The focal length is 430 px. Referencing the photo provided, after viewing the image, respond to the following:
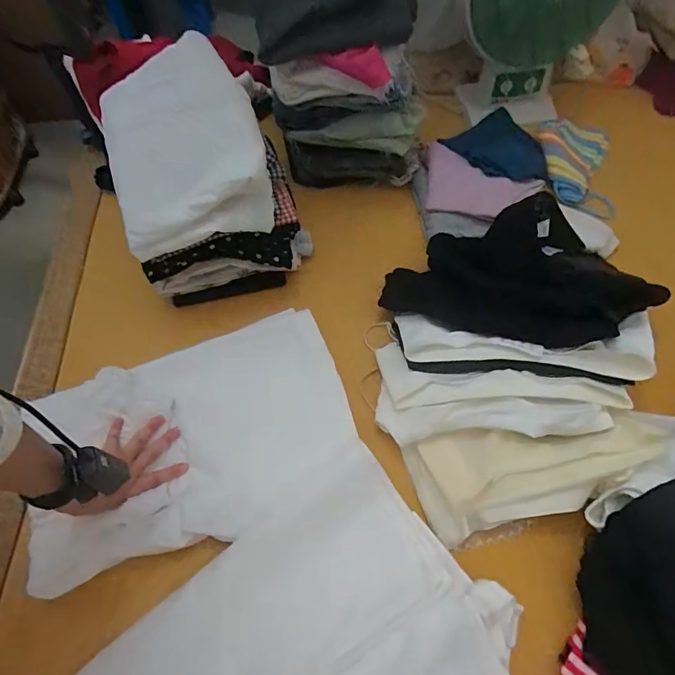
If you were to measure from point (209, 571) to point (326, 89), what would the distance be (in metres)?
0.694

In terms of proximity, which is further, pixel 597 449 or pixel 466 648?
pixel 597 449

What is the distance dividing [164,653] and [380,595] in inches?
10.01

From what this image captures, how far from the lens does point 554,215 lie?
65.2 cm

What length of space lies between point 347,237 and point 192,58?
0.345 metres

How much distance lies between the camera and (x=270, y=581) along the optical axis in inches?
20.14

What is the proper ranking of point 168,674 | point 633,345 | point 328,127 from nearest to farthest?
point 168,674 → point 633,345 → point 328,127

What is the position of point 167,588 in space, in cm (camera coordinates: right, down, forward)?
(-20.3, 30.0, 51.6)

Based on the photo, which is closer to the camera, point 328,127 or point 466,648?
point 466,648

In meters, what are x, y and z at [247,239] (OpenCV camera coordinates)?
(-0.132, -0.144, 0.620)

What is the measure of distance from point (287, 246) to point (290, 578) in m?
0.458

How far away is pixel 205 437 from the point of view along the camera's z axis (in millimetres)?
598

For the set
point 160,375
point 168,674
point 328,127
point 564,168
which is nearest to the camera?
point 168,674

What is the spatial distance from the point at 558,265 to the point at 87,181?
1.584 m

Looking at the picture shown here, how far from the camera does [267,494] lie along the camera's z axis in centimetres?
55.4

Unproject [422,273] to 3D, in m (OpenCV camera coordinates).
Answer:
(0.140, -0.106, 0.707)

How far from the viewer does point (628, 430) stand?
0.520m

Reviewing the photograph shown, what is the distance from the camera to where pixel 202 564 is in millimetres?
521

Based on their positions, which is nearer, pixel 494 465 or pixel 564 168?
pixel 494 465

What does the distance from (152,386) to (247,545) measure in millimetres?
255

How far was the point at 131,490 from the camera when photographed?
1.813ft

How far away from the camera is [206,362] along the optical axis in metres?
0.632

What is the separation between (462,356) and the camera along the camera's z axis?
59.1 centimetres
